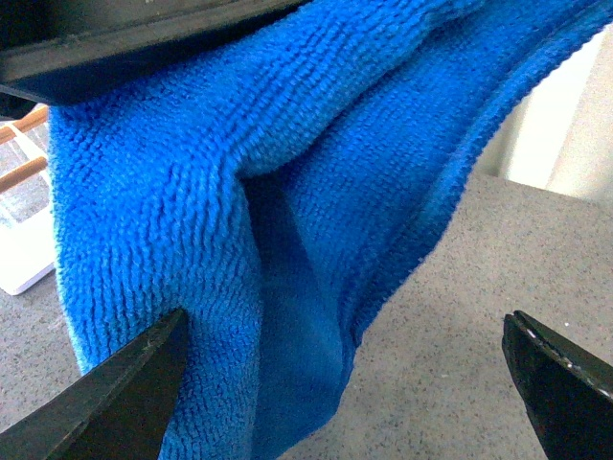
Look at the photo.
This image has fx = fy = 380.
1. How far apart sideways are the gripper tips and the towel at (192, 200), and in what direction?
1.3 inches to the left.
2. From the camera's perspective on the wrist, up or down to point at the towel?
Up.
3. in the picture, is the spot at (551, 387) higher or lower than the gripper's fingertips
Lower.
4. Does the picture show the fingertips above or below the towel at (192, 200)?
Below.
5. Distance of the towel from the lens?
3.4 inches.
